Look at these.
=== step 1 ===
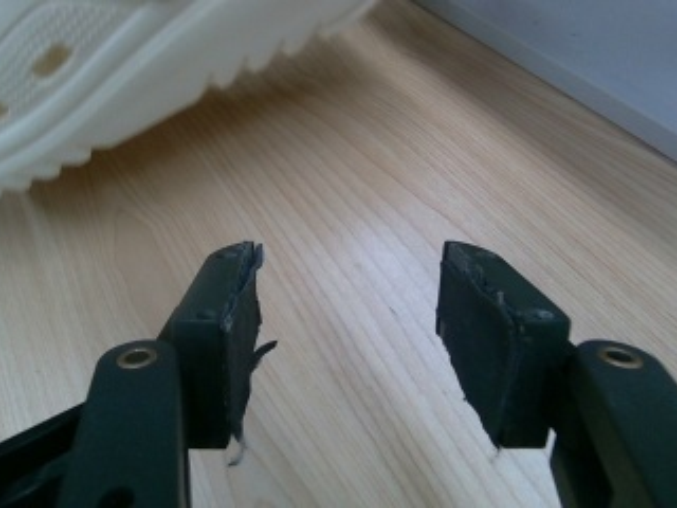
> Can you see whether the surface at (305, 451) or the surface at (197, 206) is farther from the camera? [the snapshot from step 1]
The surface at (197, 206).
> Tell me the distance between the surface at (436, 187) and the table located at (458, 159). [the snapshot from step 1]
18 millimetres.
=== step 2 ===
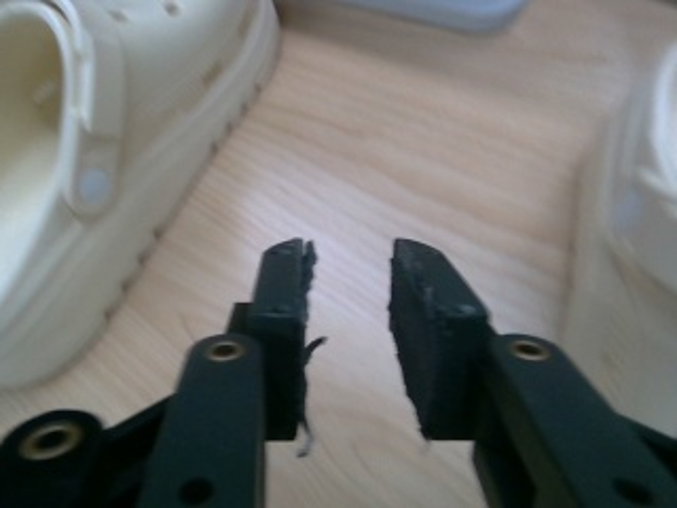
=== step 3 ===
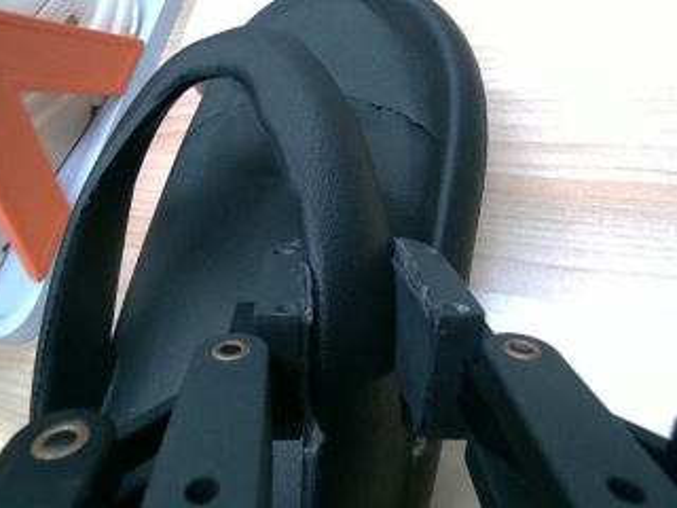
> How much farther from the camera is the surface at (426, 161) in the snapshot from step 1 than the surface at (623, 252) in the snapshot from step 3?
63 millimetres.
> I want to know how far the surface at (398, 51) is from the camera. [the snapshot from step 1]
258 millimetres.
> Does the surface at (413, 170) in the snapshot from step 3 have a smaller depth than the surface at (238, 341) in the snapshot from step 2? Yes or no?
No.
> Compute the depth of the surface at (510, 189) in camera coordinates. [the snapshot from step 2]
215 millimetres.
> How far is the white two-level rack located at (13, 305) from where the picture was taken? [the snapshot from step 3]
211 millimetres.
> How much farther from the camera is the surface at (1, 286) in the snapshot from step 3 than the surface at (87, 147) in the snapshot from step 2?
42 millimetres.
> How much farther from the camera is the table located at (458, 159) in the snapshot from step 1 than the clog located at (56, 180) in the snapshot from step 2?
43 millimetres.
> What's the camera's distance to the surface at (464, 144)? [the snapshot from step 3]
132 millimetres.
